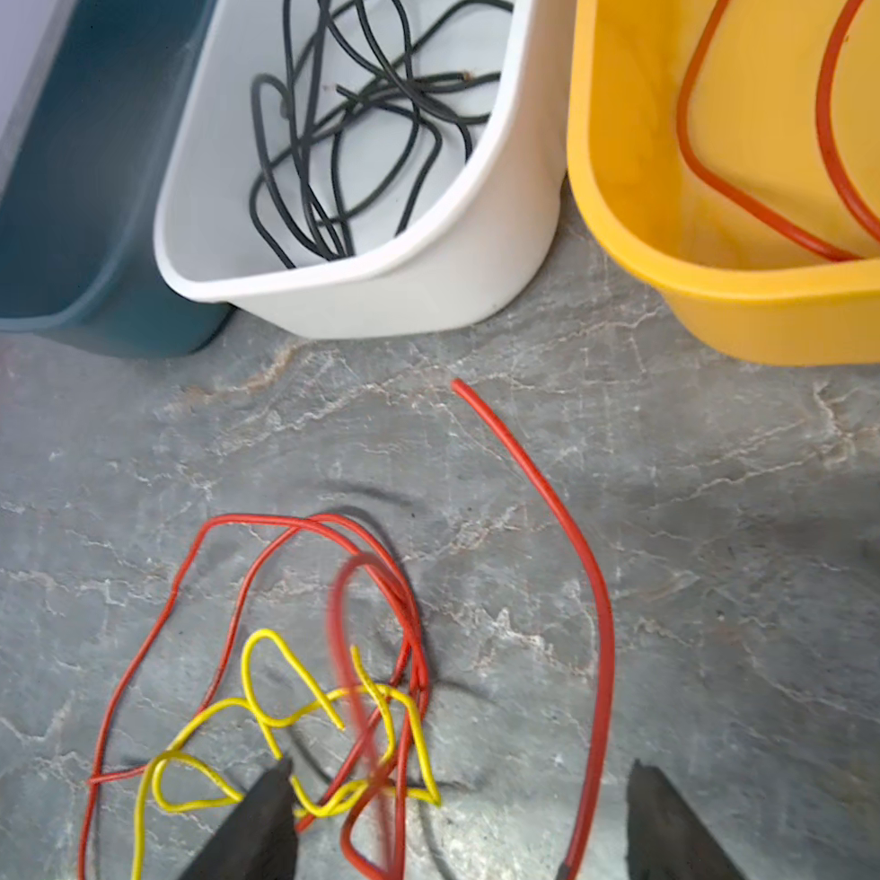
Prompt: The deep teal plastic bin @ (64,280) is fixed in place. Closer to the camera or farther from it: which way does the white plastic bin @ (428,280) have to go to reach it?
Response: Farther

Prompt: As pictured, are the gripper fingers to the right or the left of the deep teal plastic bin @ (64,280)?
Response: Right

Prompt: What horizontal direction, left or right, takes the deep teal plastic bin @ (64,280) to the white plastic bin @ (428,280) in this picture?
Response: Right

